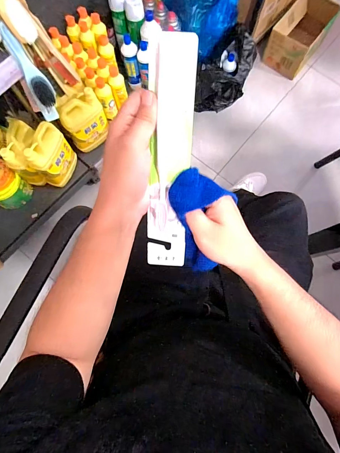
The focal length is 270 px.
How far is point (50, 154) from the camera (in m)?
0.86
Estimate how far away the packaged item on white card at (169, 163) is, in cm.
28.3
